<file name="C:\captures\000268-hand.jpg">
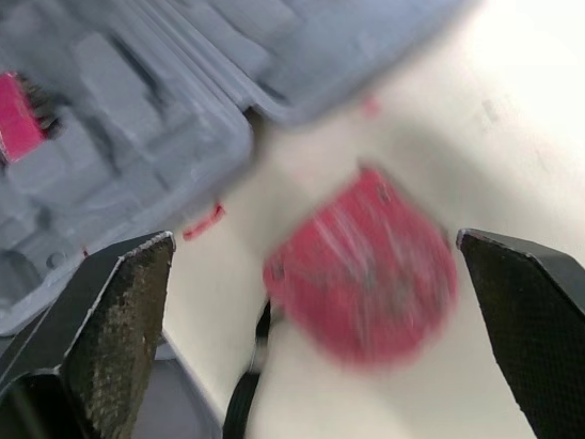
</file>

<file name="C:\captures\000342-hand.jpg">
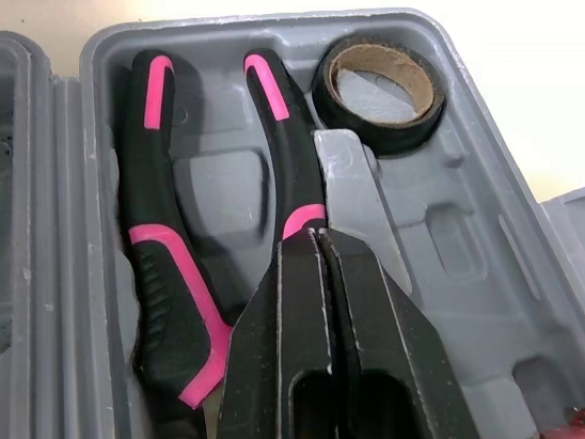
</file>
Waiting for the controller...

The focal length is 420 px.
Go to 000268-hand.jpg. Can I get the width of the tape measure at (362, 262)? approximately 2.3 in
